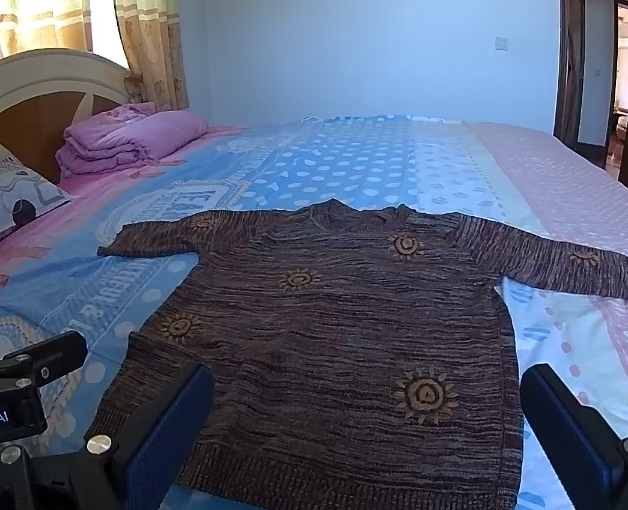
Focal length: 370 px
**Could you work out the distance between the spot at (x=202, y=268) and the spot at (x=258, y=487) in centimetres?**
32.8 centimetres.

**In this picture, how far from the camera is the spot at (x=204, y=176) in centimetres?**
91.4 centimetres.

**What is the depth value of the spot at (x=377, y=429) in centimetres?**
26.6 centimetres.

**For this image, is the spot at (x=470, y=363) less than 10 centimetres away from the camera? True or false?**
False.

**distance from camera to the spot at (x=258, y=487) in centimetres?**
23.9 centimetres.

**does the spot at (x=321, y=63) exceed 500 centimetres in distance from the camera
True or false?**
False.

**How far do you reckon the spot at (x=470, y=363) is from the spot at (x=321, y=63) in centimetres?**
242.6 centimetres.

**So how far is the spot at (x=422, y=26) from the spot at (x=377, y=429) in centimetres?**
246.9 centimetres.

